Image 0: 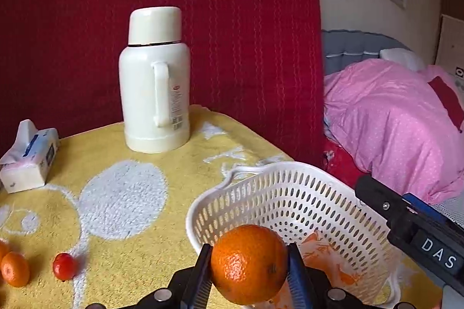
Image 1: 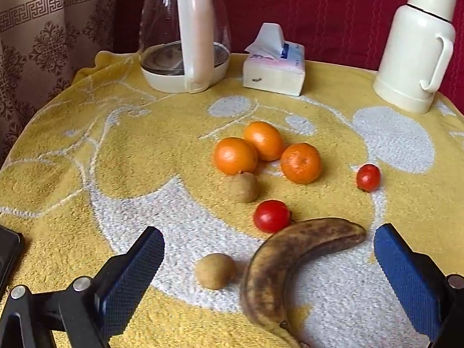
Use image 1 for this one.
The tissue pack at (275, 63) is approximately 9.1 cm in width.
